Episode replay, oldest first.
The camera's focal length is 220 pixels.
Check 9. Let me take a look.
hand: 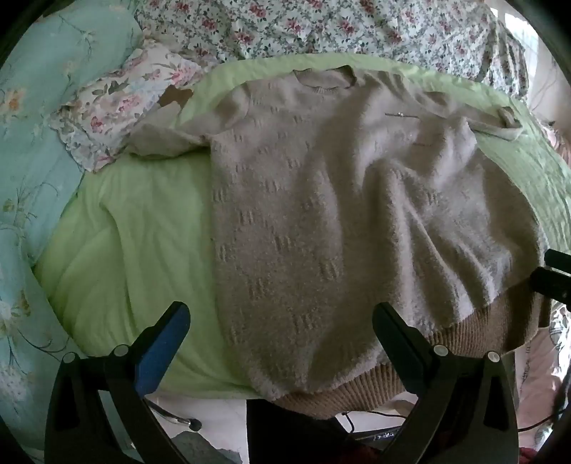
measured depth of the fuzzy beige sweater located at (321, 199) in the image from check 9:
0.223 m
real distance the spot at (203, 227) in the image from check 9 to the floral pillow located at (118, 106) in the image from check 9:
0.411 m
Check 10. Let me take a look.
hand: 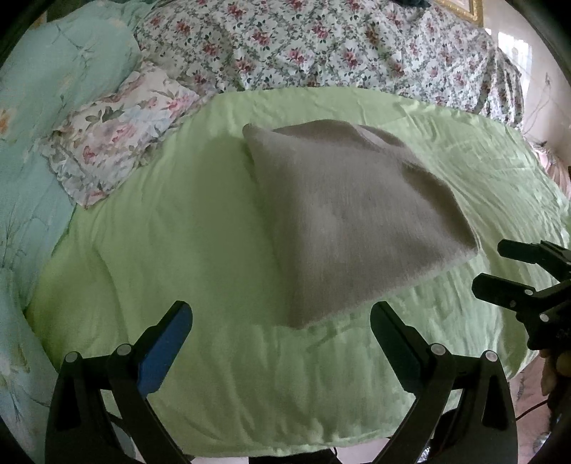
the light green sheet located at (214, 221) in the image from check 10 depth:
0.285 m
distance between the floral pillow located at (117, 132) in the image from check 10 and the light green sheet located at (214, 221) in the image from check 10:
0.325 m
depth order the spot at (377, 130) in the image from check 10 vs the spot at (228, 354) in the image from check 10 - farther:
the spot at (377, 130) in the image from check 10
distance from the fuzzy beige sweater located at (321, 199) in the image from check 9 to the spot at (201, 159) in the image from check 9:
0.201 m
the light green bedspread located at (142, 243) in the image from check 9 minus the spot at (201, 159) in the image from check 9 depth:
-0.060 m
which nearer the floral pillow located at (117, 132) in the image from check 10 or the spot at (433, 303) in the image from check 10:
the spot at (433, 303) in the image from check 10
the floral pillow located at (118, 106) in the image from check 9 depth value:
0.324 m
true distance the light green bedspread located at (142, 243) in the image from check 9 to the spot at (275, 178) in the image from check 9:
0.190 m
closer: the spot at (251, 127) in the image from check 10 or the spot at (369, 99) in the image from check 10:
the spot at (251, 127) in the image from check 10
